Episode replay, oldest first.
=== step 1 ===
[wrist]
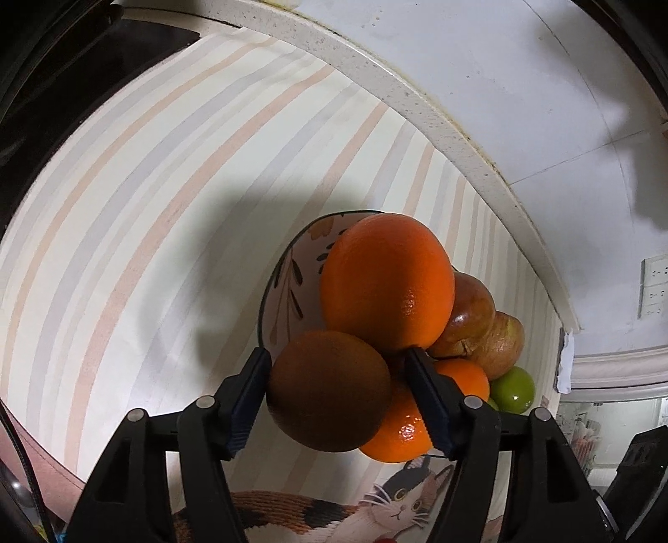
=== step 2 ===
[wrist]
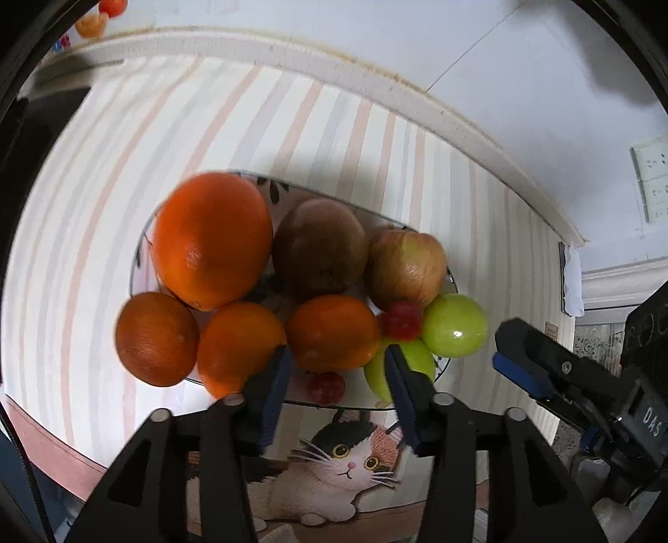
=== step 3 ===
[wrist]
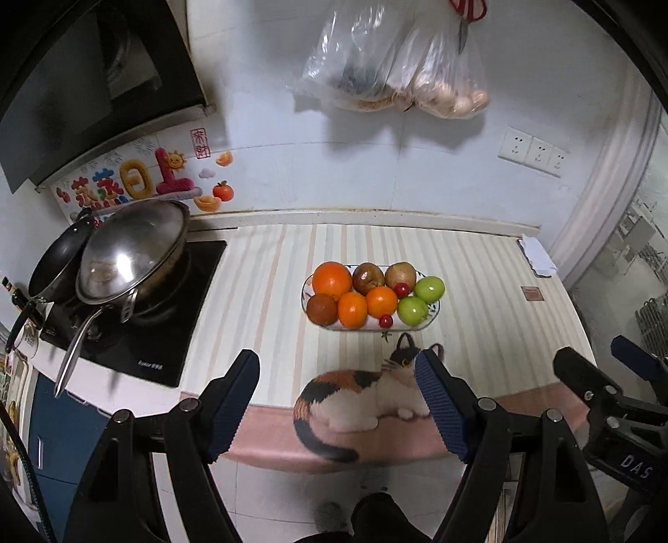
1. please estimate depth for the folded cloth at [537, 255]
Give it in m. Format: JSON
{"value_m": 0.599}
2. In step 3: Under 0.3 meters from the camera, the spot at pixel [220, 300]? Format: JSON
{"value": false}
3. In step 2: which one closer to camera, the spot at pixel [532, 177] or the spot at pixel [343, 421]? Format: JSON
{"value": "spot at pixel [343, 421]"}
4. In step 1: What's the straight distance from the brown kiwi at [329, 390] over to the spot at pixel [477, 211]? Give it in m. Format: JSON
{"value_m": 0.324}
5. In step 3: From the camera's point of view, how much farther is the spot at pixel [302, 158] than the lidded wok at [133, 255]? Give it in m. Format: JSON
{"value_m": 0.169}
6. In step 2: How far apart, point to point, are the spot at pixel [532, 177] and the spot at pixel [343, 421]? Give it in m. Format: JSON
{"value_m": 0.457}
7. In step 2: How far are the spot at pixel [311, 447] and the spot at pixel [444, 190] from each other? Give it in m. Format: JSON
{"value_m": 0.315}
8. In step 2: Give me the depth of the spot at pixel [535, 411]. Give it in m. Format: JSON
{"value_m": 0.319}
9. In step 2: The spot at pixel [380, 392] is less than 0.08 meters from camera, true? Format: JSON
{"value": false}
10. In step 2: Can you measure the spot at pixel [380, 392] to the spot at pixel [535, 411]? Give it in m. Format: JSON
{"value_m": 0.394}
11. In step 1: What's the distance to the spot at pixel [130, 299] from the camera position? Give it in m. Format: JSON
{"value_m": 0.120}
